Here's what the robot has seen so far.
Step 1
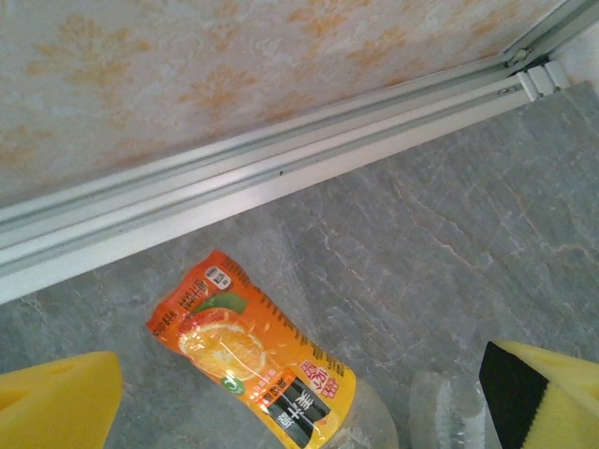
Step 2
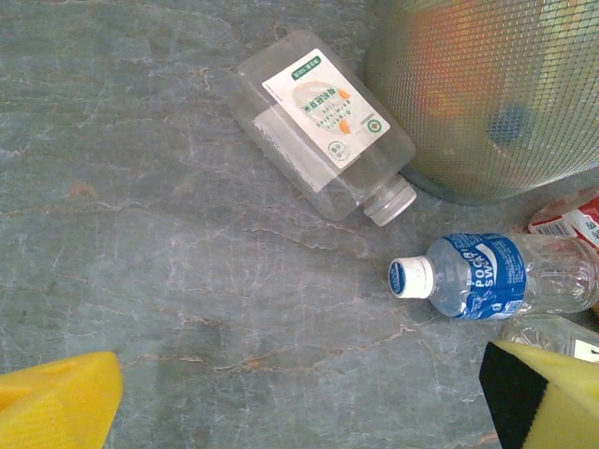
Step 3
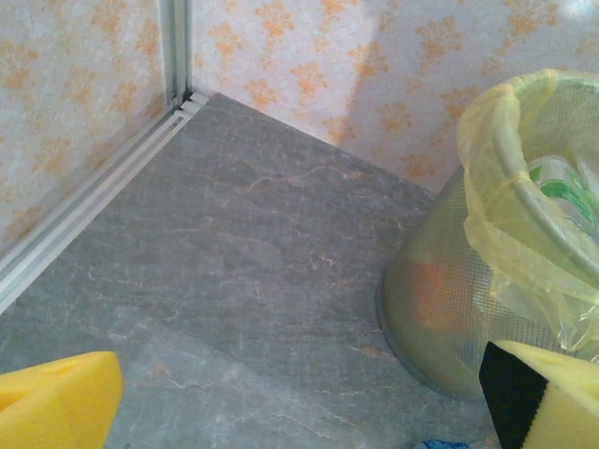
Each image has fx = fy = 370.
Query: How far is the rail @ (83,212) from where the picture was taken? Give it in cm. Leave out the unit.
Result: 47.0
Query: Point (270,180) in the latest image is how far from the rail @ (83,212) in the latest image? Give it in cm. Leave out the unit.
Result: 25.6
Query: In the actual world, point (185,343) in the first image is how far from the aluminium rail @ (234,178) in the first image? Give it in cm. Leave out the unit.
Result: 14.4
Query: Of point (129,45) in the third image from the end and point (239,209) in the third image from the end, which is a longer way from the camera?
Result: point (239,209) in the third image from the end
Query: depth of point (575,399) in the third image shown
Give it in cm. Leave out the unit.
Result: 6.2
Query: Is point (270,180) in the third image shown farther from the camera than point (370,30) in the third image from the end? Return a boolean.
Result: true
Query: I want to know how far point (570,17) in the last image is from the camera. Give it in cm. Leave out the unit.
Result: 39.1
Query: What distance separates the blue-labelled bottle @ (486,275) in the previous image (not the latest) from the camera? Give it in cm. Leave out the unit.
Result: 25.6
